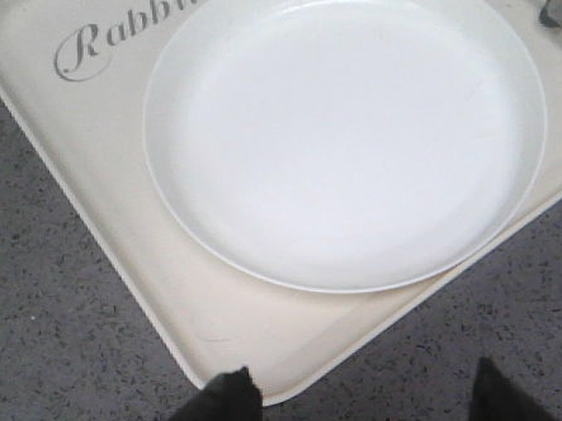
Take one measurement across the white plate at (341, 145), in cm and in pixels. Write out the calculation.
Real span ~ 18.3 cm
Edges: (146, 146), (542, 146)
Span in pixels = 542 - 146 = 396 px
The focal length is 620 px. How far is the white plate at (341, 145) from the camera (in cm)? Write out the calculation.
Distance from the camera = focal length * real span / span in pixels = 620 * 18.3 / 396 = 28.7 cm
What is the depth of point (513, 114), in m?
0.304
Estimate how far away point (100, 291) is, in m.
0.280
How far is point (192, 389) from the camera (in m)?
0.263
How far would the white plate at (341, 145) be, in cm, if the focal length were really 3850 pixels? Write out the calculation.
Distance from the camera = focal length * real span / span in pixels = 3850 * 18.3 / 396 = 177.9 cm
